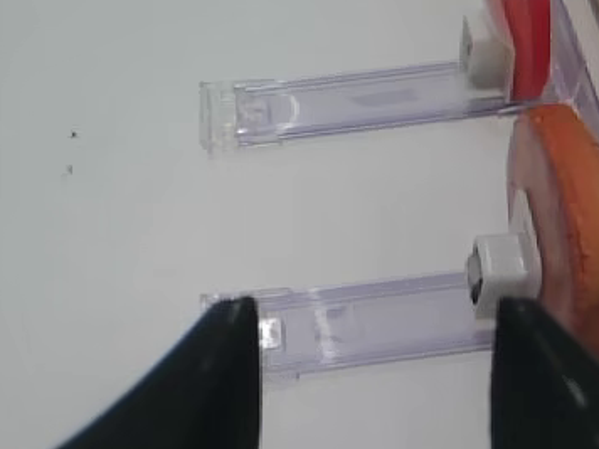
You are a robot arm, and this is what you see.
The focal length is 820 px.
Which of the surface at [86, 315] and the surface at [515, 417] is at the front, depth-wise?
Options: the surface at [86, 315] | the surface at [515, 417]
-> the surface at [515, 417]
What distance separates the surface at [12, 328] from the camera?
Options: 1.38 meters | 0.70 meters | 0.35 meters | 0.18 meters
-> 0.35 meters
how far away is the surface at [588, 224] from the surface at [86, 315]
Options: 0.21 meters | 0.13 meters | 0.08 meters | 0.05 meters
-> 0.21 meters
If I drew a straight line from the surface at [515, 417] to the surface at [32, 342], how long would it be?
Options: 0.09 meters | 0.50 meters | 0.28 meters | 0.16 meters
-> 0.28 meters
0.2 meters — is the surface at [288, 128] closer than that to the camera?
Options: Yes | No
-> No
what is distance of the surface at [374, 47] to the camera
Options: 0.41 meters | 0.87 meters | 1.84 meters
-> 0.41 meters
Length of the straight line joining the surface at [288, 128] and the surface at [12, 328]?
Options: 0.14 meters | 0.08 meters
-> 0.14 meters
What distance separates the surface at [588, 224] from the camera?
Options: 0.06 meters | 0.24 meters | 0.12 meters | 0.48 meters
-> 0.24 meters
